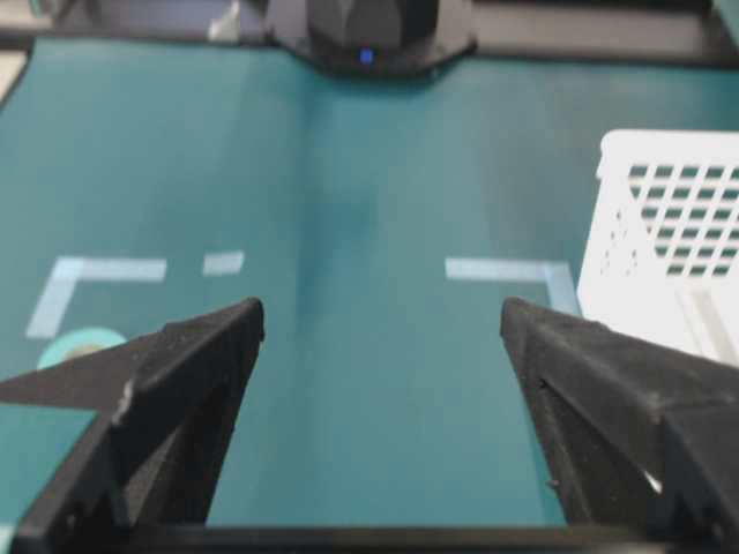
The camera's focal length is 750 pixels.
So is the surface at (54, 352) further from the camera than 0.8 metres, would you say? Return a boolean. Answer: false
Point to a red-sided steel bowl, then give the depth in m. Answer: no red-sided steel bowl visible
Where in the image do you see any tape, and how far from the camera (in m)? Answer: (79, 344), 0.45 metres
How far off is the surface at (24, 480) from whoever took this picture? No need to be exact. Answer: 0.08 metres
